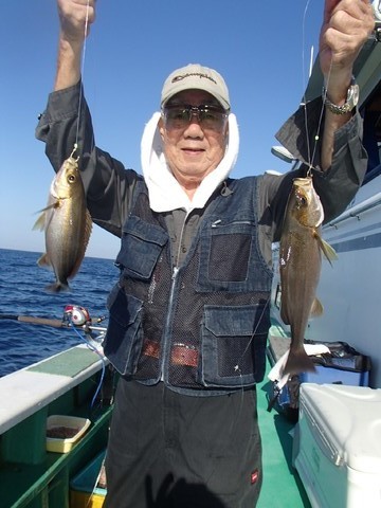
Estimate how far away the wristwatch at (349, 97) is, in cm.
79.0
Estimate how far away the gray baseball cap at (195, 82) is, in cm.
98.5
